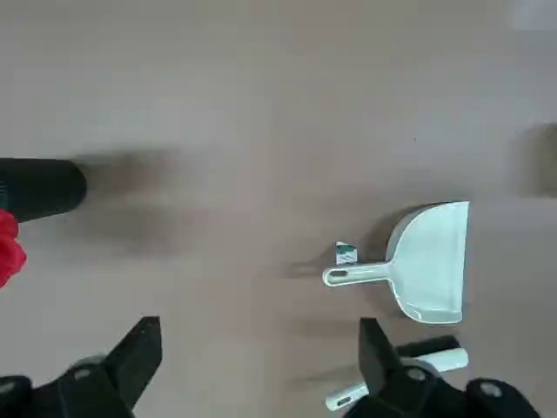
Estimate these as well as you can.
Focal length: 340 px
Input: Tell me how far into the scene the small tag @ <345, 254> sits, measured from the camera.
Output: Close to 63.5 cm.
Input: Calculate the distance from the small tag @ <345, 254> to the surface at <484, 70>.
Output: About 41.7 cm apart.
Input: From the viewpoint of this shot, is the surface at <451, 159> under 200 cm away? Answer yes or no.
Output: Yes
